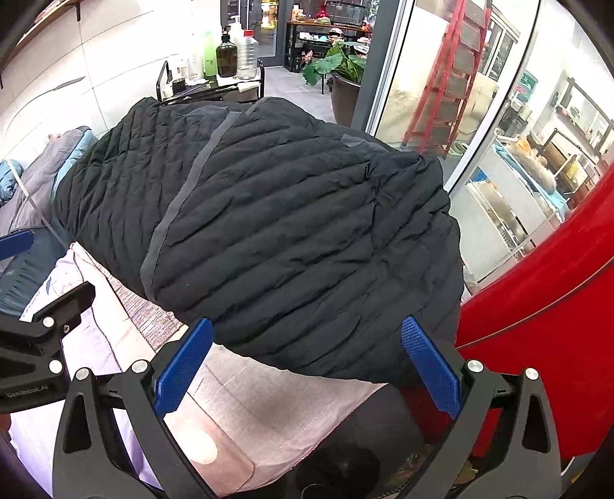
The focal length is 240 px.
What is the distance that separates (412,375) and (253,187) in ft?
0.644

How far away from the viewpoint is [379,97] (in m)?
1.211

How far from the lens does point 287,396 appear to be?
0.984 feet

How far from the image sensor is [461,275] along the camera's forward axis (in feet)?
0.513

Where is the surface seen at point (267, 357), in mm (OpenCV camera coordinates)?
(-29, 83, 167)

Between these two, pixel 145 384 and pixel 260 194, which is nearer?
pixel 145 384

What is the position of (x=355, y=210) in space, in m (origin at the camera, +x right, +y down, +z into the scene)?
(0.044, -0.034, 0.201)

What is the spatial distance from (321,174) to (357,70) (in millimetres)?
2023

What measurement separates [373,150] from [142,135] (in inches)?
10.70

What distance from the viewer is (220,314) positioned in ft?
0.546

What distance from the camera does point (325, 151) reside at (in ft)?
0.712

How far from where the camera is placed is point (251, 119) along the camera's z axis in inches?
8.57

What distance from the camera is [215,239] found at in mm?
171

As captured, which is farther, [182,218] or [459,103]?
[459,103]

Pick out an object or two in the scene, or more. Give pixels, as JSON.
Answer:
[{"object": "red panel", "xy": [545, 291]}]

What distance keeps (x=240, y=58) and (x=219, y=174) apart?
635mm

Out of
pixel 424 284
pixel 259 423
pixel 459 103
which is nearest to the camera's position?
pixel 424 284

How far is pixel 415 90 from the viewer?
117.2cm
